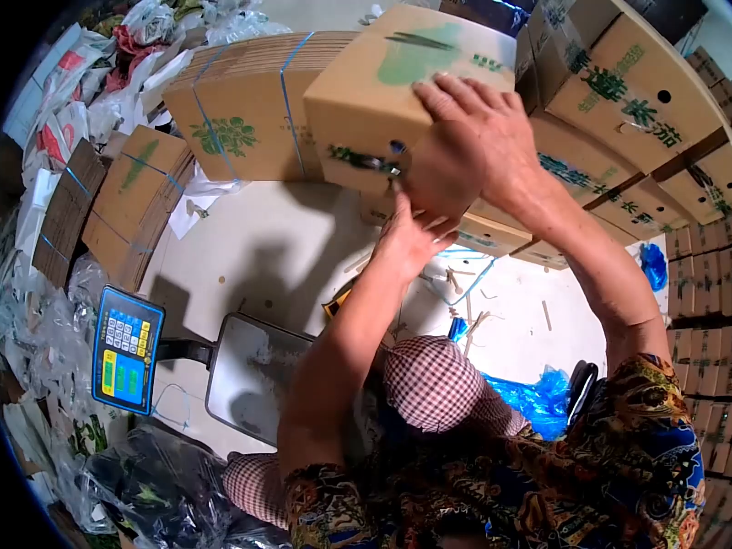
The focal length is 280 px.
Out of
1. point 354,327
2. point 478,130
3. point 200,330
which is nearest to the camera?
point 478,130

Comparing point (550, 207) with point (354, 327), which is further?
point (354, 327)

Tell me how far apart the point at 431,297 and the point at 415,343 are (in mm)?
453

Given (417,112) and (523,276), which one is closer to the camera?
(417,112)

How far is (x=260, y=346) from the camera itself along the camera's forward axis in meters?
0.64

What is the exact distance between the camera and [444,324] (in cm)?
72.7

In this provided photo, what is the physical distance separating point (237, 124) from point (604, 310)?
31.01 inches

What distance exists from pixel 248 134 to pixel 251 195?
227mm

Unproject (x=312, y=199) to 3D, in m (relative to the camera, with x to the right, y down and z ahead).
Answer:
(-0.164, -0.223, 0.806)

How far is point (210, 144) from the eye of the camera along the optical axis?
24.46 inches

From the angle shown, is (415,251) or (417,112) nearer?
(417,112)

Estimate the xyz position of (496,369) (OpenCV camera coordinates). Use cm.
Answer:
(36.8, 27.7, 71.3)

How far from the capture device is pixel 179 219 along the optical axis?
2.540 feet

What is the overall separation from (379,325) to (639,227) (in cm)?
58.7

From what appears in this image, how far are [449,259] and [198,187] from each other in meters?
0.82

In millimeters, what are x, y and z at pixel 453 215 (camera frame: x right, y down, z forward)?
(125, -85, 383)

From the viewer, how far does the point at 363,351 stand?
0.31 meters

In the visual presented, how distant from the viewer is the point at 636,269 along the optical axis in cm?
18.4

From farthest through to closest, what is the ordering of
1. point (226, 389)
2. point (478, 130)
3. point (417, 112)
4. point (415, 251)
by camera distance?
point (226, 389), point (415, 251), point (417, 112), point (478, 130)

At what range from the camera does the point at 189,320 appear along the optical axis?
723 mm

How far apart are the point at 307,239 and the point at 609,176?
740 millimetres

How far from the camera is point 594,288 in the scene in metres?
0.22

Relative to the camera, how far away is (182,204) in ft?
2.53
